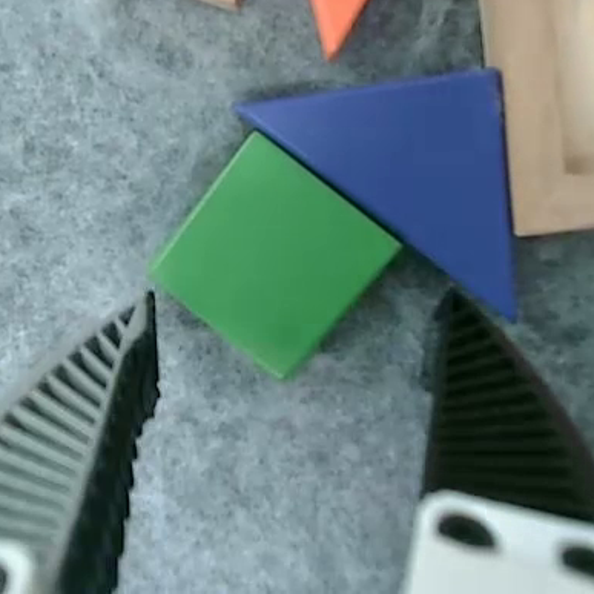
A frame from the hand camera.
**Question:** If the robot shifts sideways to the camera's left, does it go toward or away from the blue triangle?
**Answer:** Away from

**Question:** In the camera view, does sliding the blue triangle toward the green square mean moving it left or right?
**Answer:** Left

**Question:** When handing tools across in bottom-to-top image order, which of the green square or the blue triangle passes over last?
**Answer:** The blue triangle

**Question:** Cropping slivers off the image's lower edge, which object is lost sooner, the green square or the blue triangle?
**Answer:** The green square

